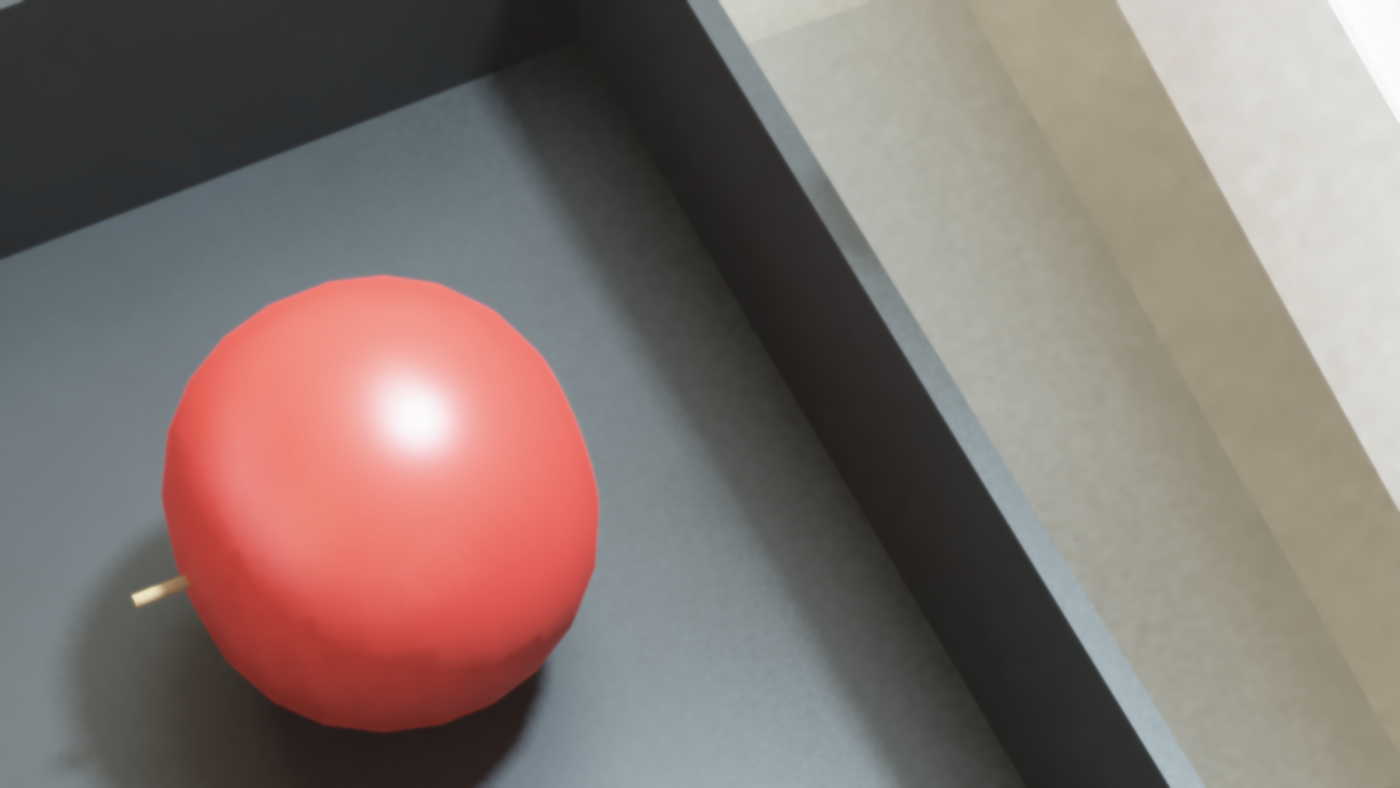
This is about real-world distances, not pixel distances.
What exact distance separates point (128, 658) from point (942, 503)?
15.8 centimetres

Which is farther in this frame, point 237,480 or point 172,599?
point 172,599

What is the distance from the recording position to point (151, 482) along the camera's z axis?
1.081 metres

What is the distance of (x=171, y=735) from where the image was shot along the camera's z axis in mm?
1047

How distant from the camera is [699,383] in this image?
1091 mm

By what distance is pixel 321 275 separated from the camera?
3.636 feet

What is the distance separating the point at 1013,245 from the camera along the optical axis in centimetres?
111.1

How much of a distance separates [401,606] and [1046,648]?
4.44 inches

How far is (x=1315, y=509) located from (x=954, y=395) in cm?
10.6

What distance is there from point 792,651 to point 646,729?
0.032 meters

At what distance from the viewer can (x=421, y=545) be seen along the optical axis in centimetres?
98.7

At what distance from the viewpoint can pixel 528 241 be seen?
111.2 centimetres

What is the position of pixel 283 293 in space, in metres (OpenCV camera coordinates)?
(-0.081, -0.020, 1.106)

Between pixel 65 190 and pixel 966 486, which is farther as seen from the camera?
pixel 65 190

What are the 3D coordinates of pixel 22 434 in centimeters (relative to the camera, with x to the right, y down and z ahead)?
(-13.0, 0.8, 108.8)

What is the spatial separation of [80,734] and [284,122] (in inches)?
5.53

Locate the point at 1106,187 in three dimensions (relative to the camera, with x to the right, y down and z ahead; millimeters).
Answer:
(80, -41, 1120)

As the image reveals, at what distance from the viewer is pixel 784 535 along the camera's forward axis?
1070mm

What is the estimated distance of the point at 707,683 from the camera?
1.051m

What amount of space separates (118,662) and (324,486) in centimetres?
8.9
